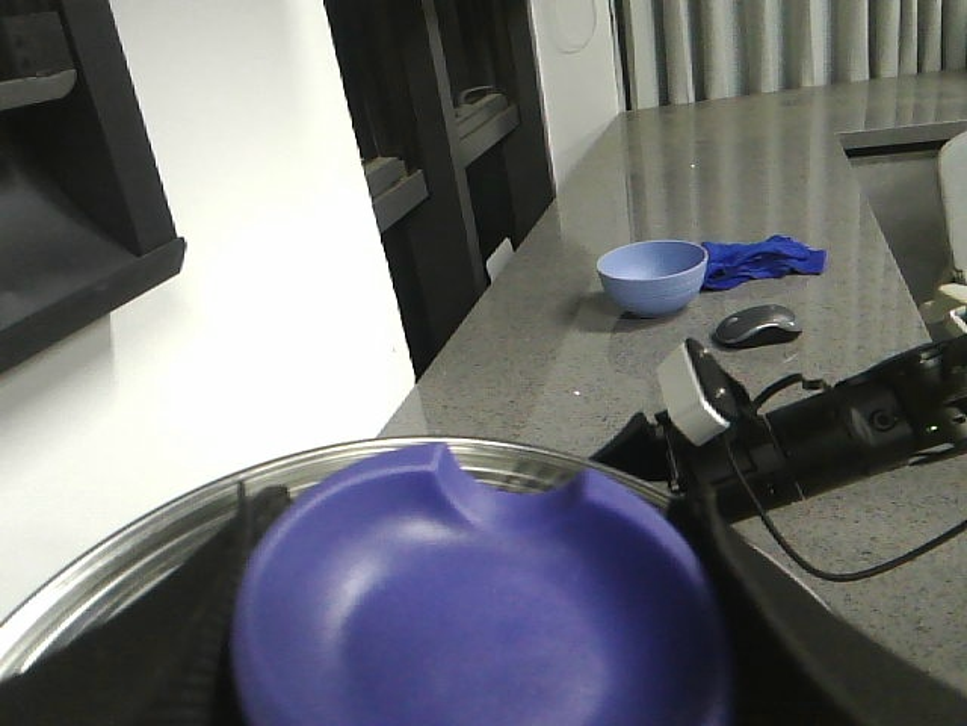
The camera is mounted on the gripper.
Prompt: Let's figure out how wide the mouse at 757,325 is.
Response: 4.5 centimeters wide.

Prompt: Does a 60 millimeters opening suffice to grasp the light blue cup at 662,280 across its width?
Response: Nope

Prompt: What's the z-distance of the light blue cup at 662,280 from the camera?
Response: About 92.3 centimeters.

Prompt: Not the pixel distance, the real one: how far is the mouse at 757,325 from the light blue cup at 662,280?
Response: I get 12.6 centimeters.

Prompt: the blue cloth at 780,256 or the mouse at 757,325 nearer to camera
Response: The mouse.

